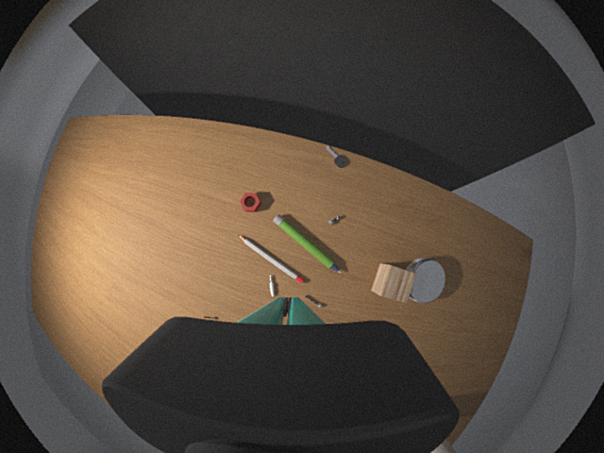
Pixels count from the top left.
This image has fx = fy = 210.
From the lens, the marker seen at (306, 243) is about 35.3 centimetres away.
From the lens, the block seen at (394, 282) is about 31.0 centimetres away.
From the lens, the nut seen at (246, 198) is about 36.8 centimetres away.
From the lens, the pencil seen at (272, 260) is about 35.7 centimetres away.
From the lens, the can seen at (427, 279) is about 32.7 centimetres away.
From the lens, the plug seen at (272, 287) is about 35.4 centimetres away.
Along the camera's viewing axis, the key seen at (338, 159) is 38.3 centimetres out.
